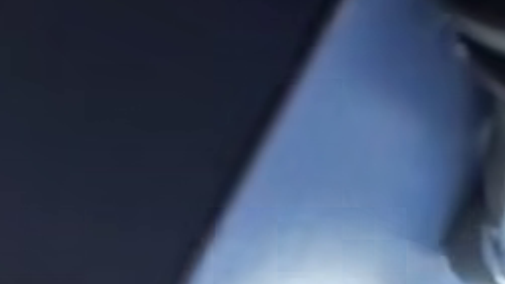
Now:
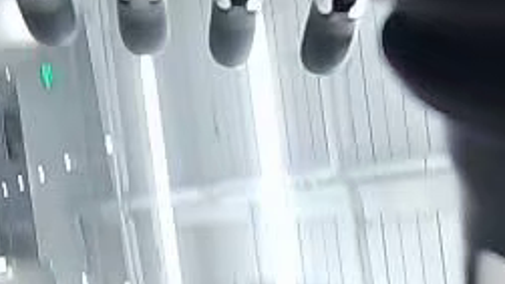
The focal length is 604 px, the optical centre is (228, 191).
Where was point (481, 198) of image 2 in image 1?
on the gripper
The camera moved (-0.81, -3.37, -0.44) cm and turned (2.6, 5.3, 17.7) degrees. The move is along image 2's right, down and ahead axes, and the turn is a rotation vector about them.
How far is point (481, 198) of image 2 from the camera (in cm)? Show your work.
Same point in image 1: it moves with the camera, so can't triangulate
Estimated depth ≈ 6.5 cm
